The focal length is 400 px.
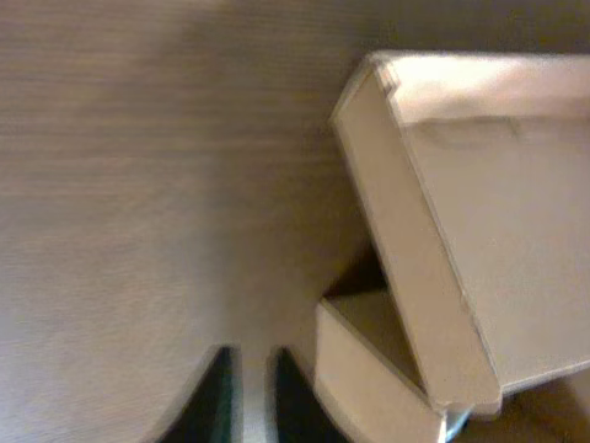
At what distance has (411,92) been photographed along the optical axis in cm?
19.6

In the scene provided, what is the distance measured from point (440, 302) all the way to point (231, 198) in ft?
0.362

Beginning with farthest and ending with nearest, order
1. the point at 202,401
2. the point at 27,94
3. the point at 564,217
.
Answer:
the point at 564,217 > the point at 27,94 > the point at 202,401

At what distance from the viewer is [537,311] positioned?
188 millimetres

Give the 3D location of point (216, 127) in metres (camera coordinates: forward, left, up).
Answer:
(0.196, 0.039, 0.047)

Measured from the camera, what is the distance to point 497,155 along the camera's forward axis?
22.2cm

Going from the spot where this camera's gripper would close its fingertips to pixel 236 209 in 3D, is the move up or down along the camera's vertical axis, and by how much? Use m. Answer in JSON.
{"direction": "up", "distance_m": 0.040}

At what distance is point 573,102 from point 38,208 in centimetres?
29.4

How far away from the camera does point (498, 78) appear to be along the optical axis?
20.5 centimetres

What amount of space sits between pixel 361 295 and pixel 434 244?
0.097 metres

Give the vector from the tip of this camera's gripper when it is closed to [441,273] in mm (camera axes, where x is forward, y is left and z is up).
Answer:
(70, -67, 13)

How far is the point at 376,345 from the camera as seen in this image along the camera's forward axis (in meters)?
0.207

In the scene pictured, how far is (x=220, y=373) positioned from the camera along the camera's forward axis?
76 mm

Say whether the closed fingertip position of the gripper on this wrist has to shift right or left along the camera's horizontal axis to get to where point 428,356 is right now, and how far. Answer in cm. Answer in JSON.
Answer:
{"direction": "right", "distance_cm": 6.6}

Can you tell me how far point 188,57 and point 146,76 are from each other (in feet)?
0.070

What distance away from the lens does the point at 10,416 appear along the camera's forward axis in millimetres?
191

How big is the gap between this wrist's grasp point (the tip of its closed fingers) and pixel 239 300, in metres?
0.133

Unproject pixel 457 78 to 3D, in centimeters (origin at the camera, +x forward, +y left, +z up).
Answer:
(19.6, -7.7, 6.8)

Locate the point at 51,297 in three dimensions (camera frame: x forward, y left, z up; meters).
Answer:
(0.185, 0.119, -0.037)

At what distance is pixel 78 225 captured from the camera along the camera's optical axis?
0.181 meters

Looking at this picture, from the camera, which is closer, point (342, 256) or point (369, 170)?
point (369, 170)

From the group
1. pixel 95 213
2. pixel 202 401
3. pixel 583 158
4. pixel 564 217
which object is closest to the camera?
pixel 202 401

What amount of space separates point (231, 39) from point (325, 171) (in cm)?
8.4

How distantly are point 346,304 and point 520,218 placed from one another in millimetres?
103

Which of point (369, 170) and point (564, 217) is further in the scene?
point (564, 217)

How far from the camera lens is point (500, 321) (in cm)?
18.1

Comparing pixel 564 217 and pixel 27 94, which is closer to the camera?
pixel 27 94
